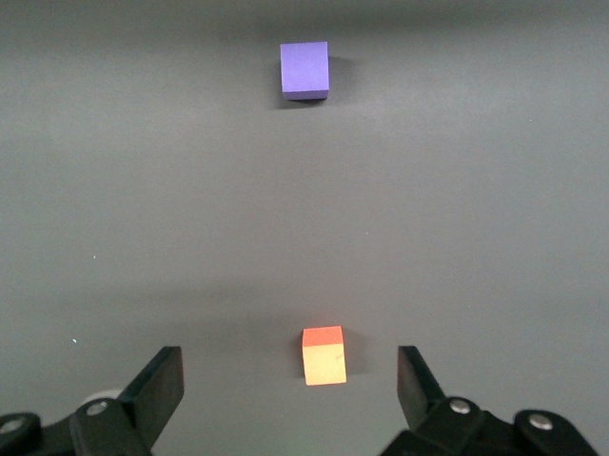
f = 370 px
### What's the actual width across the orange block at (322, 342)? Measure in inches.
2.4in

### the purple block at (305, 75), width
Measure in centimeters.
5.9cm

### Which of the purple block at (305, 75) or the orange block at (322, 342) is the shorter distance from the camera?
the purple block

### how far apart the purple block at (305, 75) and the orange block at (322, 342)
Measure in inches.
14.9in

